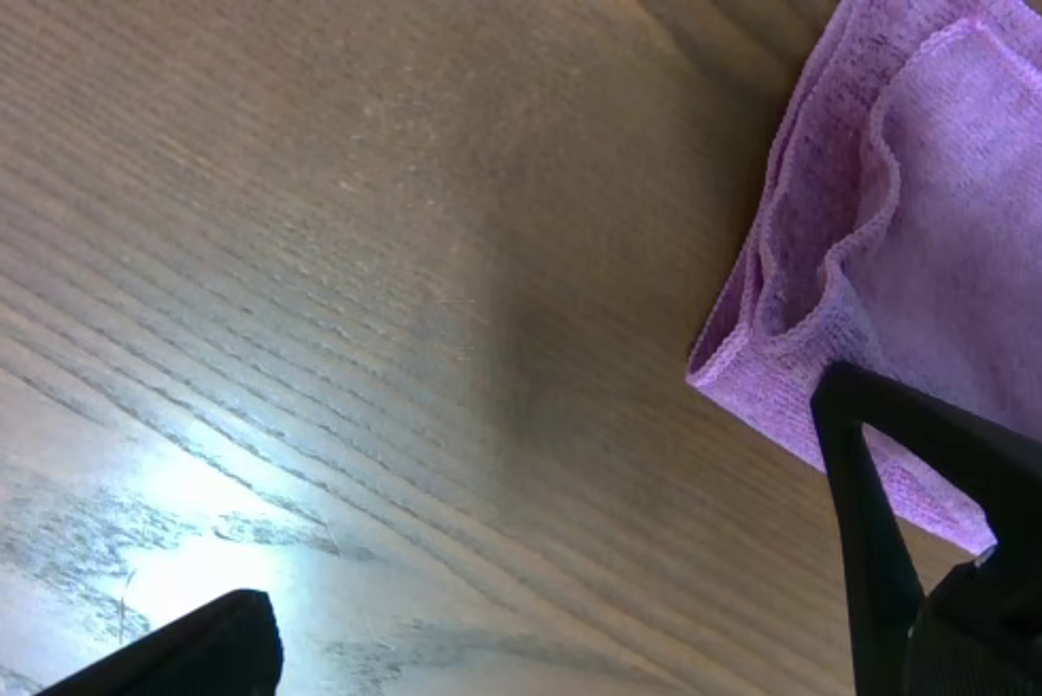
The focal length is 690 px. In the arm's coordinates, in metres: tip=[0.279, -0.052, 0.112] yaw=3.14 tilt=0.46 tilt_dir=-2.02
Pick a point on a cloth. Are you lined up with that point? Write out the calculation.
Cloth: at (989, 224)
Where the gripper would land: (501, 474)
Gap right in the picture ~ 0.152 m
Gap up in the picture ~ 0.079 m
Picture right, in the arm's axes = (cos(yaw), sin(yaw)) = (cos(3.14), sin(3.14)) = (-1.000, 0.002)
Picture up, in the arm's axes = (-sin(yaw), cos(yaw)) = (-0.002, -1.000)
Move = gap right * picture right + gap up * picture up = 0.152 * (-1.000, 0.002) + 0.079 * (-0.002, -1.000) = (-0.152, -0.079) m
Goal = tip + move = (0.279, -0.052) + (-0.152, -0.079) = (0.127, -0.131) m
Length of the move = sqrt((-0.152)**2 + (-0.079)**2) = 0.171 m
Lined up (within 0.02 m)? 0.171 >= 0.02, so no
